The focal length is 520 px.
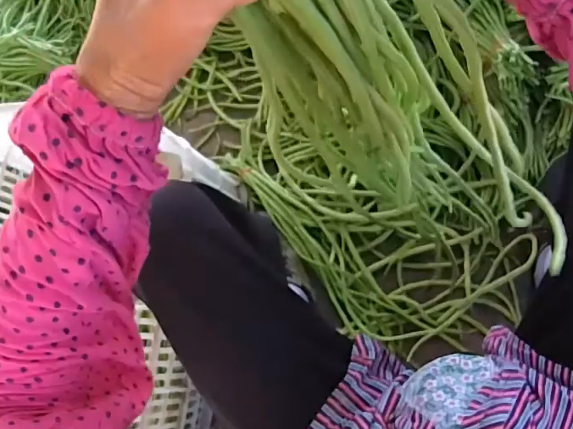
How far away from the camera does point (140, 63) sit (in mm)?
179

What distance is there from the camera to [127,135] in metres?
0.205

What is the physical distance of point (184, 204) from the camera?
1.337 feet

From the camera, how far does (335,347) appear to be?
47.7 centimetres

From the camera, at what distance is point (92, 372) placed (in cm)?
28.1

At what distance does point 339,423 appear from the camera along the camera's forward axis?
45.2 centimetres

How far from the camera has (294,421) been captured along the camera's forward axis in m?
0.435

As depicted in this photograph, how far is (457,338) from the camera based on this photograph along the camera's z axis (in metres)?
0.761
